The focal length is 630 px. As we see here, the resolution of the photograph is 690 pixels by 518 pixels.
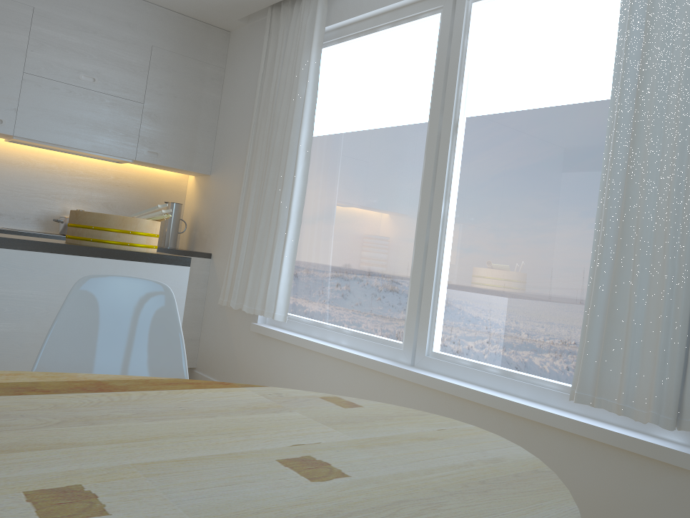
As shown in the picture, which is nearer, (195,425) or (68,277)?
(195,425)

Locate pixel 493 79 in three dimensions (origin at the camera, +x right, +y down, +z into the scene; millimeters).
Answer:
(707, -851, 2958)

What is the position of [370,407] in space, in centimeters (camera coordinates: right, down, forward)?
(5, 30, 131)

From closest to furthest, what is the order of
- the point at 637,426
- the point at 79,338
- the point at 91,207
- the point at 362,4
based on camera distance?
the point at 79,338 < the point at 637,426 < the point at 362,4 < the point at 91,207

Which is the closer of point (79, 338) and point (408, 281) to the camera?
point (79, 338)

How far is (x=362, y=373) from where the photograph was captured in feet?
11.0

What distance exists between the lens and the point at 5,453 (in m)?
0.81

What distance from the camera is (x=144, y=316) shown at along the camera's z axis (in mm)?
1773

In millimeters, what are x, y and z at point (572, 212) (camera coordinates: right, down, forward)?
(933, -190, 2584)

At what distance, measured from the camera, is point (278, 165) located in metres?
4.01

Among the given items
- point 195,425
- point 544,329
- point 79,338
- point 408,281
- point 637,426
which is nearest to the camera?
point 195,425

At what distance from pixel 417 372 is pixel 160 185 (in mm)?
2987

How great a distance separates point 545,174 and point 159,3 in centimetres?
321

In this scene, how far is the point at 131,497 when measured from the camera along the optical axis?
72 cm

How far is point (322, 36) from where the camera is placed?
12.8 ft

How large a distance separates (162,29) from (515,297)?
131 inches

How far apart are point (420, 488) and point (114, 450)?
412 mm

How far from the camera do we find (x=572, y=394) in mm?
2360

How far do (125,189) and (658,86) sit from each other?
3.91m

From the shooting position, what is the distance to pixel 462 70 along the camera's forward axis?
3093 mm

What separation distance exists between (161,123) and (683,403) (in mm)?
3848

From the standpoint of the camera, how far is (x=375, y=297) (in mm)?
3451

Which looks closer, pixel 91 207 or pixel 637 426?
pixel 637 426
